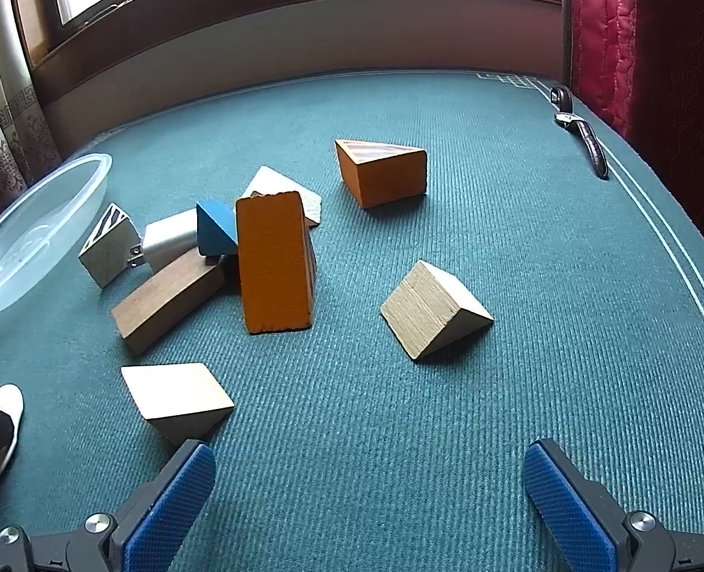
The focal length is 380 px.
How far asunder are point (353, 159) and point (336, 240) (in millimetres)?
45

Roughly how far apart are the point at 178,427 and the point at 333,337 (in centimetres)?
7.0

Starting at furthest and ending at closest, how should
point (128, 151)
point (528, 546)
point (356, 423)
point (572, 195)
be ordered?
point (128, 151) > point (572, 195) > point (356, 423) > point (528, 546)

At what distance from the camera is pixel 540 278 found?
15.7 cm

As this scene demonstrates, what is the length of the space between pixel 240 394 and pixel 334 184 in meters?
0.149

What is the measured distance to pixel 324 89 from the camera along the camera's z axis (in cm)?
40.7

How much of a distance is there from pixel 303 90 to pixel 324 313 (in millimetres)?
369

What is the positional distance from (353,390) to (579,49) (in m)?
0.453

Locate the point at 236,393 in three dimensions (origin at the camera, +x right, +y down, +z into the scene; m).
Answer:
(-0.045, 0.040, 0.135)

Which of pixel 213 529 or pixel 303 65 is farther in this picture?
pixel 303 65

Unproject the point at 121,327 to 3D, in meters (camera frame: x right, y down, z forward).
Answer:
(-0.110, 0.016, 0.153)

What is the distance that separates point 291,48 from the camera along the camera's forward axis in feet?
1.580

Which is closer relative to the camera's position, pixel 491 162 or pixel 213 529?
pixel 213 529

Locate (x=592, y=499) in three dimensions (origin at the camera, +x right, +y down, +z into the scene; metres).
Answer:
(0.058, 0.049, 0.065)

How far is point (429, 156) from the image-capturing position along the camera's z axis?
25.1cm

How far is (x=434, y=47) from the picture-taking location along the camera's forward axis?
44.4cm

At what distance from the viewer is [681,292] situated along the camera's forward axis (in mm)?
139

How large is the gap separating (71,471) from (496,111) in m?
0.412

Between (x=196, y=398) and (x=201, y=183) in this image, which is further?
(x=201, y=183)

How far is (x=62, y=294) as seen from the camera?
207 mm

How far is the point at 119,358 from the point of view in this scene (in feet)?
0.513

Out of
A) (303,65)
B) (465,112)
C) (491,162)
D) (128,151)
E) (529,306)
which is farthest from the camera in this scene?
(303,65)

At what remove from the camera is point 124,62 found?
502 mm
